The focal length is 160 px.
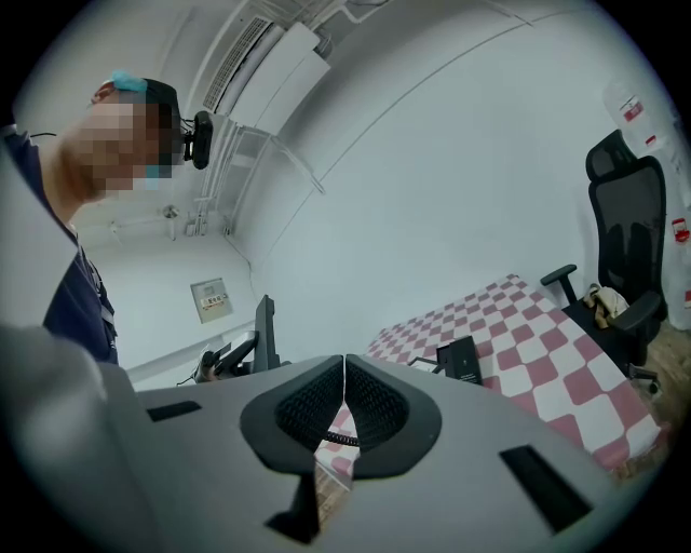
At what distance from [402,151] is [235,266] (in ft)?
8.260

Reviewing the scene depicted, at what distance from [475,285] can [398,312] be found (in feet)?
1.802

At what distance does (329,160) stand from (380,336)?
1.479 meters

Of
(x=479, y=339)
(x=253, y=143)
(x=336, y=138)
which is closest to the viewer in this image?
(x=479, y=339)

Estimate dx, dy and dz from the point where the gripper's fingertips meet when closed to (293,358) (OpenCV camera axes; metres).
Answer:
(-0.749, 1.151, 2.050)

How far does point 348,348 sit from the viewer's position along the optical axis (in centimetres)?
150.6

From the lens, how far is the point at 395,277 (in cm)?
111.5

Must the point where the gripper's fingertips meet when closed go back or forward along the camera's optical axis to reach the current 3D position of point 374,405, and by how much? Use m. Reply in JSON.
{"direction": "back", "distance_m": 0.033}

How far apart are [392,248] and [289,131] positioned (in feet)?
5.634

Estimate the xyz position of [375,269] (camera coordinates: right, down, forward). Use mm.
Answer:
(221, -42, 1193)

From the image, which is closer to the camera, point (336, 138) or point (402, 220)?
point (402, 220)

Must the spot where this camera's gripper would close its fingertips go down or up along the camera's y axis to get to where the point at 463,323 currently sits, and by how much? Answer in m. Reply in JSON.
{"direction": "down", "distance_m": 0.166}

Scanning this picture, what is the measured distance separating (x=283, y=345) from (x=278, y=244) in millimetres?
1457

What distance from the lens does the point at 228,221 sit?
2.155 meters

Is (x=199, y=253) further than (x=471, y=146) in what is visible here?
Yes

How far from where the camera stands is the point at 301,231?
1.549 meters

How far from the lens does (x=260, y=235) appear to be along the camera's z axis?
1.989m

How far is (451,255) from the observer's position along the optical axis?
34.78 inches

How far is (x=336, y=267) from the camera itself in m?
1.394

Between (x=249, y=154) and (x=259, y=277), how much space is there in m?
1.660

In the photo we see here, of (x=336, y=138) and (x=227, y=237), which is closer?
(x=336, y=138)

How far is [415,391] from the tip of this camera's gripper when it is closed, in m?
0.060

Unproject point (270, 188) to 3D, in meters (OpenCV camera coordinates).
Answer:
(-0.885, -1.025, 1.698)

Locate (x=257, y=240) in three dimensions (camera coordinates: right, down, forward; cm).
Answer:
(-120.3, -47.7, 205.3)

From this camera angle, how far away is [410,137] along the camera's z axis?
2.749ft

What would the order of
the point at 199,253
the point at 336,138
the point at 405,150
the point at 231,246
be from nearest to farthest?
the point at 405,150 → the point at 336,138 → the point at 199,253 → the point at 231,246

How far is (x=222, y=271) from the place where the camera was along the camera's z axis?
6.691 feet
